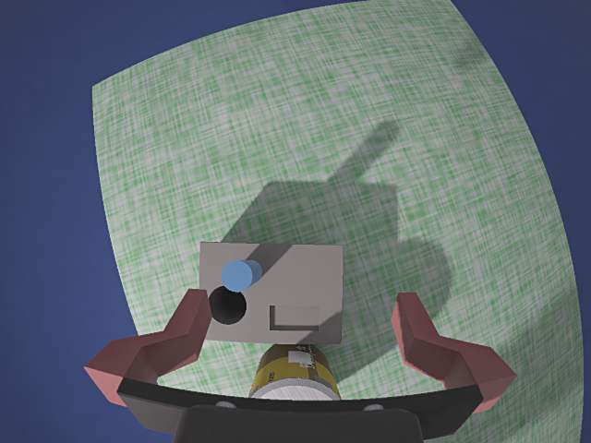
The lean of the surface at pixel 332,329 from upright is 90 deg.
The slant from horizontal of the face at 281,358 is 90 deg.
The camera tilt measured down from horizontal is 83 deg.
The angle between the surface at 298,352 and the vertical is 0 deg.
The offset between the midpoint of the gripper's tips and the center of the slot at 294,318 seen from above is 1.2 inches.
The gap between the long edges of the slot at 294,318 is 0.8 inches.
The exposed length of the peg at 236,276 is 2.4 inches.
